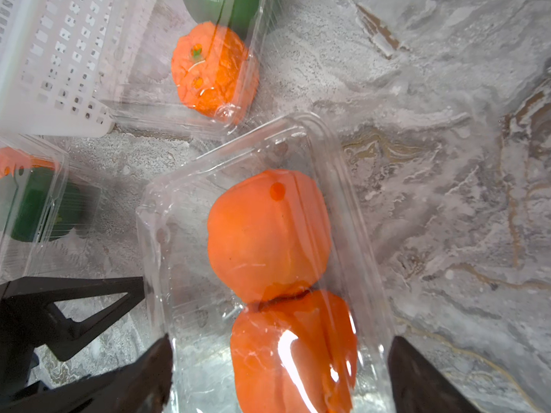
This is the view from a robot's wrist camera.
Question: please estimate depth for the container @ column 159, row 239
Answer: about 248 mm

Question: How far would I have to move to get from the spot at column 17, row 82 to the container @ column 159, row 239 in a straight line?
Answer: about 151 mm

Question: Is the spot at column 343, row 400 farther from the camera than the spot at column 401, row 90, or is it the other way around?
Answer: the spot at column 401, row 90

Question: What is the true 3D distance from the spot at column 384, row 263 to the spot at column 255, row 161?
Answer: about 121 mm

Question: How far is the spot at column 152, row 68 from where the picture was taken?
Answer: about 278 mm

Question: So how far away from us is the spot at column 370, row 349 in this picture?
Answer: about 166 mm

